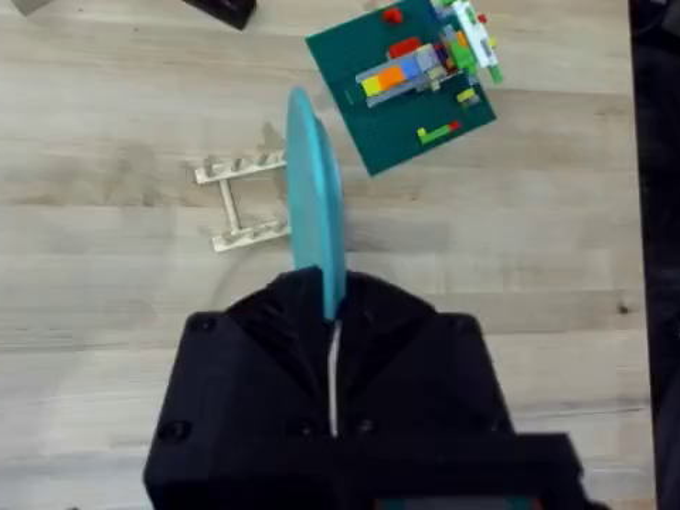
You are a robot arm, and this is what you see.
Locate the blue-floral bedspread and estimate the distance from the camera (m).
no blue-floral bedspread in this image

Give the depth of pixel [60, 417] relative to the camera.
0.471 metres

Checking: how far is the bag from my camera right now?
not in the image

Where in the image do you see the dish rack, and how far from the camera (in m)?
[240, 203], 0.515 metres

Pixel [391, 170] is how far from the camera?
0.552 metres

